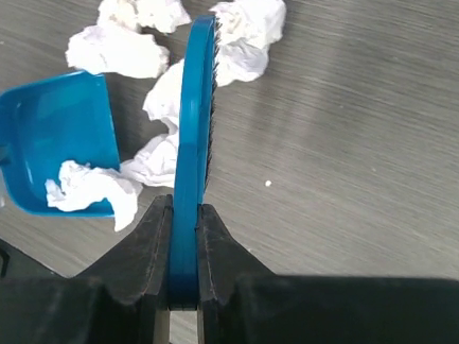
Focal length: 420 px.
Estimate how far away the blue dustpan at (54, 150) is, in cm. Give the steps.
Real span ≈ 10.6 cm
Endpoints: (3, 159), (116, 140)
Span in the image = √((116 − 3)² + (159 − 140)²) = 115 px
Depth = focal length × real span ÷ span in the image = 420 × 10.6 ÷ 115 = 38.7 cm
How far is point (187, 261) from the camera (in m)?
0.118
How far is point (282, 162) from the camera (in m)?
0.336
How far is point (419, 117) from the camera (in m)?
0.292
